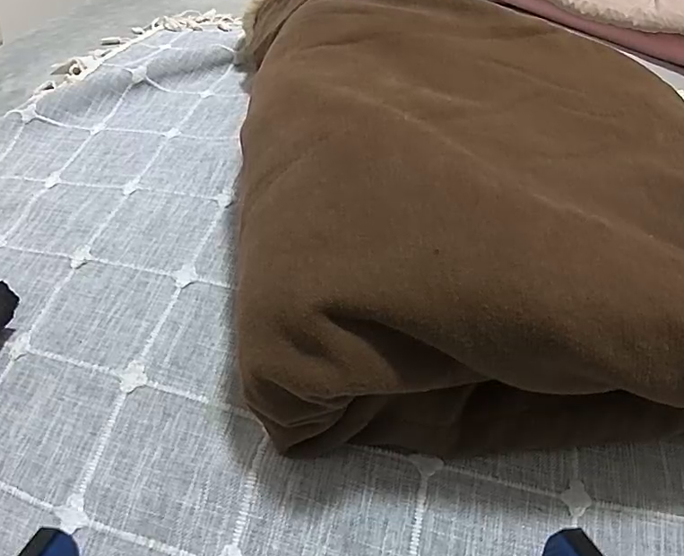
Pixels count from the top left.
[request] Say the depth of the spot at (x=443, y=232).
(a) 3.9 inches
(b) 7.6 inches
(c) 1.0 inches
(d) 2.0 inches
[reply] (b) 7.6 inches
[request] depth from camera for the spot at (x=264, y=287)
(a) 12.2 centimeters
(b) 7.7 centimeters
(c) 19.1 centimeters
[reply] (c) 19.1 centimeters
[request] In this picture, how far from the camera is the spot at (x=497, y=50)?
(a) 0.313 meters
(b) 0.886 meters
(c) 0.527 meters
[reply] (a) 0.313 meters
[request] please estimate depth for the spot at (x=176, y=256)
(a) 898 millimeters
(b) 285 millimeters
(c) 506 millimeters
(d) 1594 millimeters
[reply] (b) 285 millimeters
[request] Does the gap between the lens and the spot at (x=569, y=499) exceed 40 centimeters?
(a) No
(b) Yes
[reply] (a) No
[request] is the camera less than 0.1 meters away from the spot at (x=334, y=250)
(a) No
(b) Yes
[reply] (a) No
